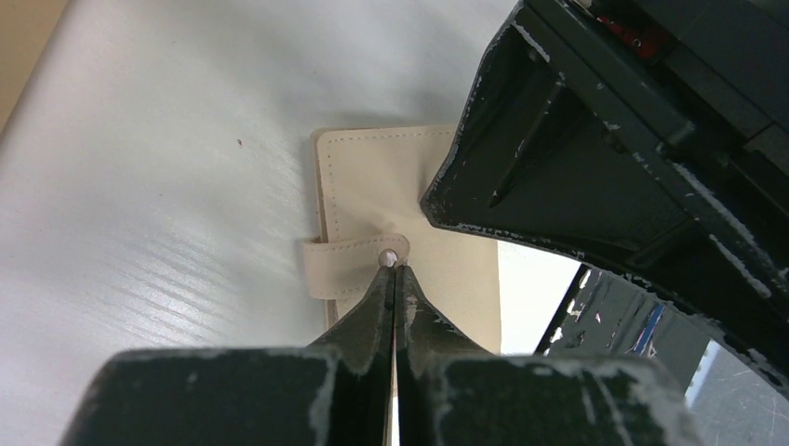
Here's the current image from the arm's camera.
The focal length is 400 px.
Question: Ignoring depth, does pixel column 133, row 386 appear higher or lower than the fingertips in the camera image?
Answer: Pixel column 133, row 386 is lower in the camera image.

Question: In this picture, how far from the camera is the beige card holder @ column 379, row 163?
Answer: Approximately 15.1 cm.

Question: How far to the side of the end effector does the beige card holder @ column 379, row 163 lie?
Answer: Best guess: 0.6 cm left.

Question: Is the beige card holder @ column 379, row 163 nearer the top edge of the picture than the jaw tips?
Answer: Yes.

